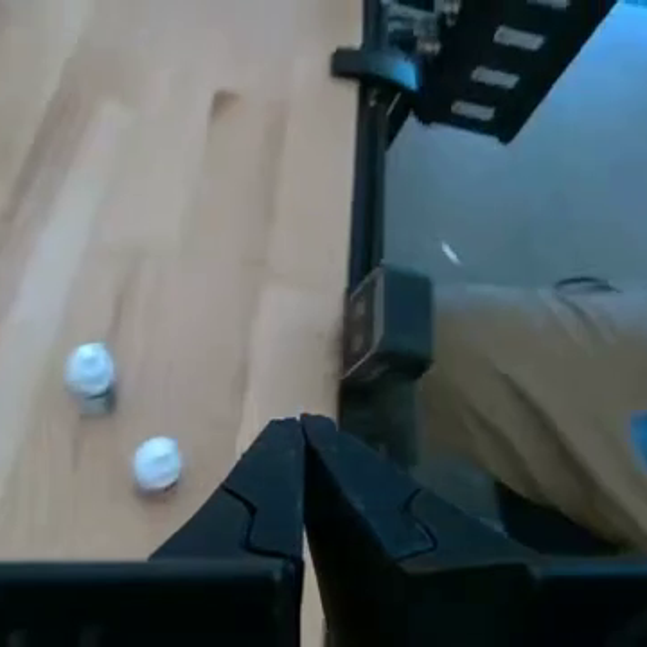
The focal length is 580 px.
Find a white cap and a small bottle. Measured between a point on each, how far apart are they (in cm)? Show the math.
White cap: at (157, 464), depth ≈ 21.6 cm
Small bottle: at (88, 374), depth ≈ 22.9 cm
Gap in the image plane ≈ 4.3 cm
Depth gap = 22.9 - 21.6 = 1.3 cm
Total distance = √(gap in the image plane² + depth gap²) = √(4.3² + 1.3²) = 4.5 cm
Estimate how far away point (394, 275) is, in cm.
26.1
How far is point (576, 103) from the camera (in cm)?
177.1
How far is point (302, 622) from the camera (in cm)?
23.7
